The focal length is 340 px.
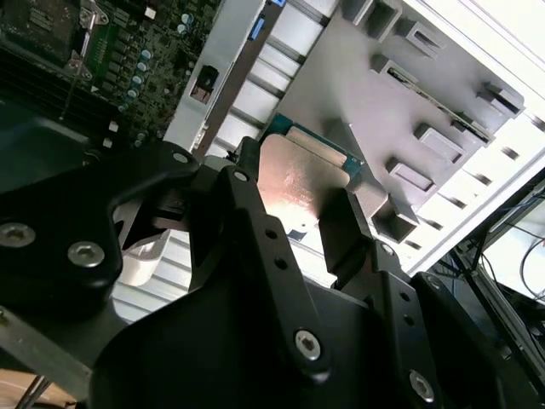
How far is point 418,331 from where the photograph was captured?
0.082 metres

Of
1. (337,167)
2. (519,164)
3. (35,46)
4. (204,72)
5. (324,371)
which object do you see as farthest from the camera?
(519,164)

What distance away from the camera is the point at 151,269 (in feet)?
0.851

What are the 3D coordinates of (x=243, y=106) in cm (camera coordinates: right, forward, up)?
(-2.9, 35.7, 10.2)

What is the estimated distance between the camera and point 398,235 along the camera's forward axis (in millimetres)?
403

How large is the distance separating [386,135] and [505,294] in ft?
5.404

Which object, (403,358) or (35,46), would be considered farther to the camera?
(35,46)

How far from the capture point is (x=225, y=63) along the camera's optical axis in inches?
6.83

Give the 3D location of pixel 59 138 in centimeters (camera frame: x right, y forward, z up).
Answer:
(-21.3, 33.7, 6.5)

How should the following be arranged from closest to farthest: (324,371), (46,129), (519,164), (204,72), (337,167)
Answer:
1. (324,371)
2. (337,167)
3. (204,72)
4. (46,129)
5. (519,164)

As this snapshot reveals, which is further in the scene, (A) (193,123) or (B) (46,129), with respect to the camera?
(B) (46,129)

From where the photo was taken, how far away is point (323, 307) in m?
0.081

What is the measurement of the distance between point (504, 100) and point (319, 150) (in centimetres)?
28.1

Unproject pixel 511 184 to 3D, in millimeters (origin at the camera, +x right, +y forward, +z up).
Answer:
(292, 406, 22)

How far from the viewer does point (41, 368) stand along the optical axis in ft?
0.200

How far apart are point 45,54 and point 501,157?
1.605 feet

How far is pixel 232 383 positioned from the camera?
0.057 metres

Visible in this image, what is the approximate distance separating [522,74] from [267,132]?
33.6 centimetres

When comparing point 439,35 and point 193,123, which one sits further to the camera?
point 439,35

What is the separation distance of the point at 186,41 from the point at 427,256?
40.4 centimetres

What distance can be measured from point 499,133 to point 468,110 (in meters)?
0.054

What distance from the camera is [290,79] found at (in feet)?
1.122

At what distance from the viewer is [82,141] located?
352 millimetres
